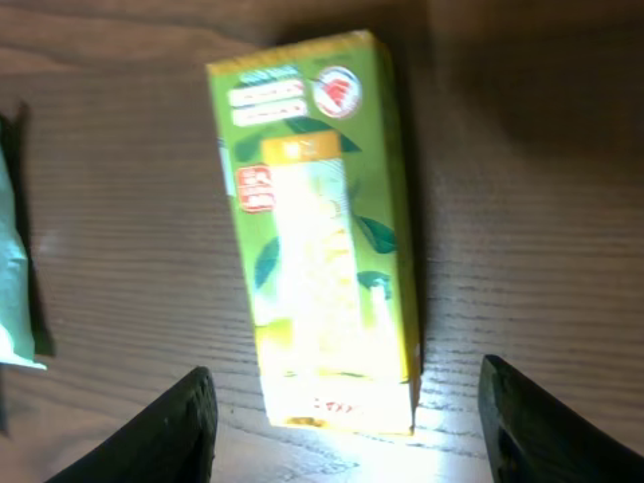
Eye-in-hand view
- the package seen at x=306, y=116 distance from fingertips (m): 0.083
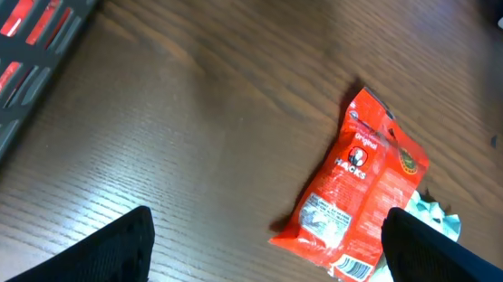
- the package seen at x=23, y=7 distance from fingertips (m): 0.124
